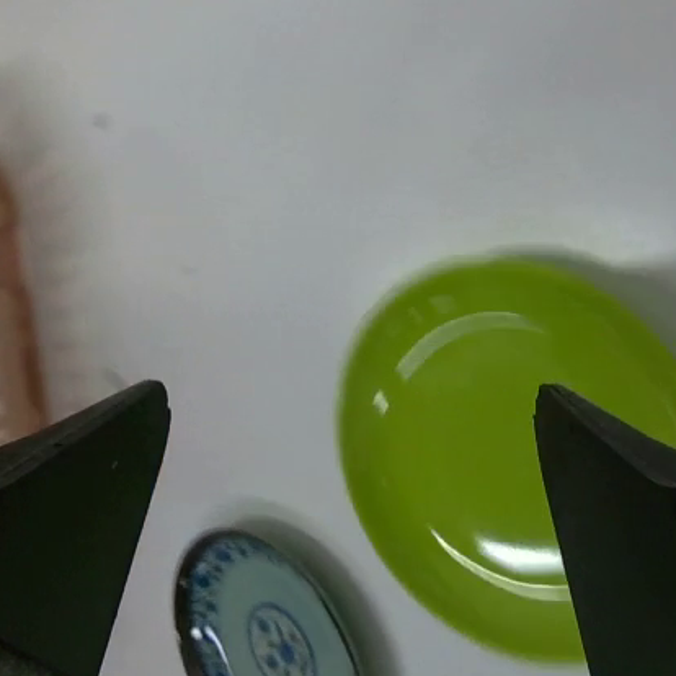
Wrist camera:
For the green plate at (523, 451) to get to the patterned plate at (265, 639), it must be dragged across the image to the left.
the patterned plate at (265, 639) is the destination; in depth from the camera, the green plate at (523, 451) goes farther
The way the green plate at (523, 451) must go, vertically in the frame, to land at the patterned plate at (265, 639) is down.
